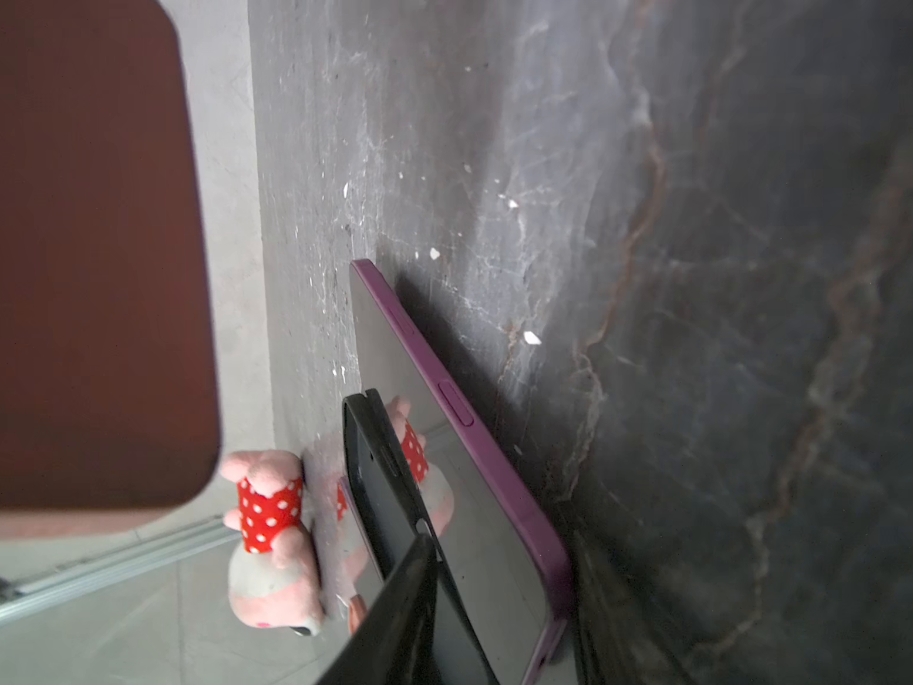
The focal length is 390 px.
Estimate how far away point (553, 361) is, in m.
0.099
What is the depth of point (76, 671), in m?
0.596
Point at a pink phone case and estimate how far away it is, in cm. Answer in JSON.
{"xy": [529, 520], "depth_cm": 8.9}
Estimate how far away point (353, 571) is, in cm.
31.4
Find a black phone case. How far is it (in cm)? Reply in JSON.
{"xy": [364, 444], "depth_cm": 19.4}
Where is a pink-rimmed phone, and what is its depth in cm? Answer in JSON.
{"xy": [501, 547], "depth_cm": 9.5}
